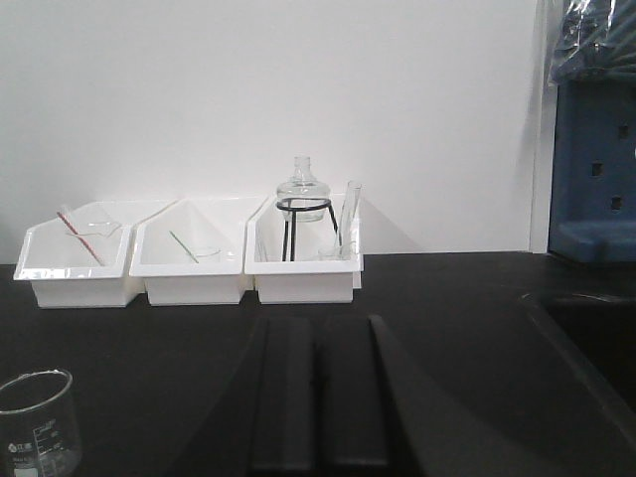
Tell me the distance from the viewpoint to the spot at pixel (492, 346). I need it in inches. 21.1 in or so.
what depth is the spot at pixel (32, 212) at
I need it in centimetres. Around 89.3 cm.
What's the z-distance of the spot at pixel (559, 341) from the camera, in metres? It's 0.539 m away.
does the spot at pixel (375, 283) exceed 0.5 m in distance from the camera yes
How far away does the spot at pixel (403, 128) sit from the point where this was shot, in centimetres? 81.7 cm, roughly.
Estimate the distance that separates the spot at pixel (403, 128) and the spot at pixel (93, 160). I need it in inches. approx 21.2 in
